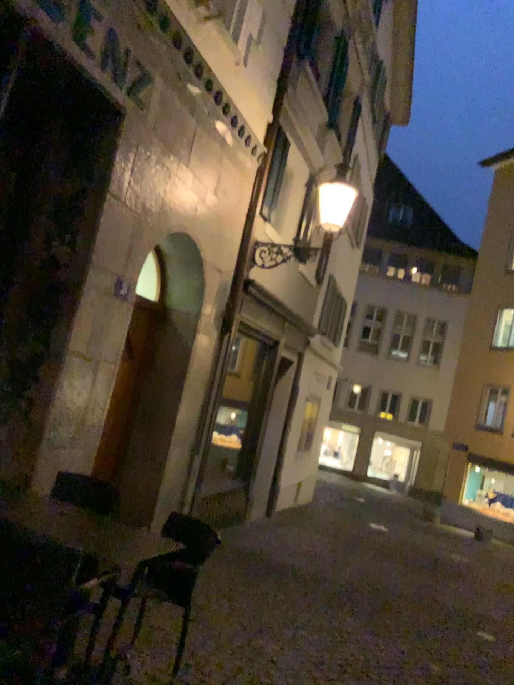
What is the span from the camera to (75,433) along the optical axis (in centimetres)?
445

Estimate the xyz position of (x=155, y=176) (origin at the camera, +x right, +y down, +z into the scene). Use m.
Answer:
(-0.86, -1.36, 4.90)

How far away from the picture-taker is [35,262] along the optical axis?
4285mm

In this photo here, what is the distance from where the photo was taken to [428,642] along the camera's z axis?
4.39m

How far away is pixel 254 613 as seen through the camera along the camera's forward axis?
4.49 m

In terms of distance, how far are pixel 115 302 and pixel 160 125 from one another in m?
1.55

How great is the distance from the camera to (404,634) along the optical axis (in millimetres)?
4480

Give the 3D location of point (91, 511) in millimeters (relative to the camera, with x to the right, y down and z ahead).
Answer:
(-1062, 1133, 3684)

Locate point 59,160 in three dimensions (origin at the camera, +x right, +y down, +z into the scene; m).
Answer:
(-1.51, -1.34, 4.39)

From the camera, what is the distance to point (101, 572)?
283cm

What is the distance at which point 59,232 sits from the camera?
428 centimetres

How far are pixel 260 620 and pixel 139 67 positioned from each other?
170 inches

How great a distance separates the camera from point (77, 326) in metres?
4.24

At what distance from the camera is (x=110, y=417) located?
4848 millimetres
